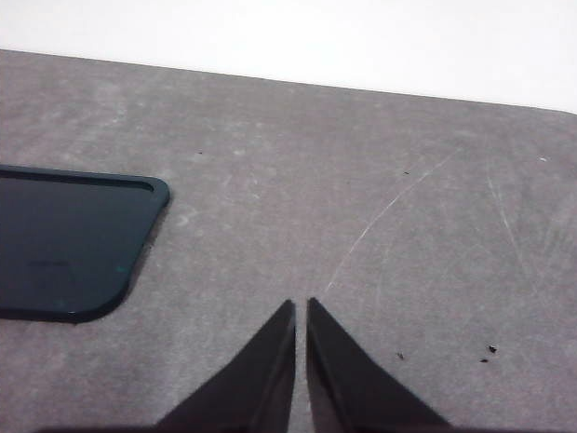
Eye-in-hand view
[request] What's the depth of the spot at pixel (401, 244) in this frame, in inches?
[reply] Looks like 13.8in.
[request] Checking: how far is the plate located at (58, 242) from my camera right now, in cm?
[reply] I'd say 30.5cm.
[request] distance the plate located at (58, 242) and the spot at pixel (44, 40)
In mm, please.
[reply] Best guess: 519mm.
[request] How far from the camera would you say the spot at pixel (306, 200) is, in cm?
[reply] 39.5cm.
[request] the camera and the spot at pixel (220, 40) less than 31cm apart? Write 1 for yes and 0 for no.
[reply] 0
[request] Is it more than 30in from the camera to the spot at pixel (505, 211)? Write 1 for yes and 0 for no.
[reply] 0
